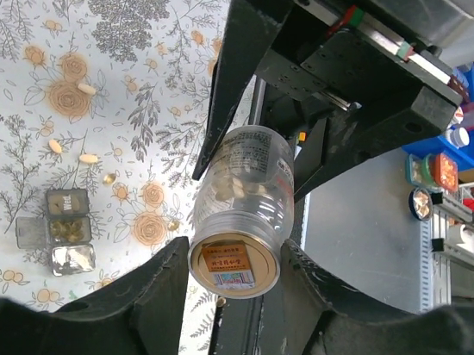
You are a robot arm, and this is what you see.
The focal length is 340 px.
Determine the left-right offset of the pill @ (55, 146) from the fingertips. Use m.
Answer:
left by 0.193m
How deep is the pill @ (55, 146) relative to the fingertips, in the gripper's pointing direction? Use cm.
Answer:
19.3cm
